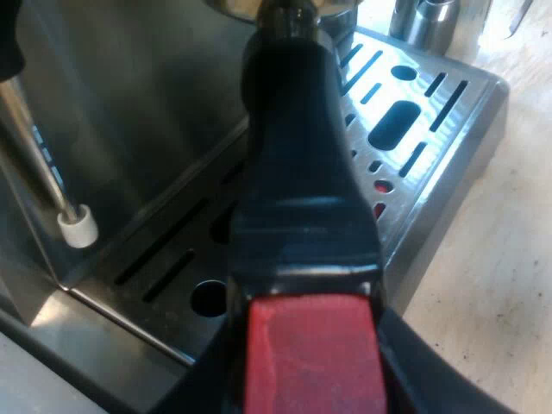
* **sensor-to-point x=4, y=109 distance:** 16.9 cm
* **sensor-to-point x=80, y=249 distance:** 23.6 cm
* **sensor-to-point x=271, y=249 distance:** 8.7 cm
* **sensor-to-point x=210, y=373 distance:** 8.6 cm
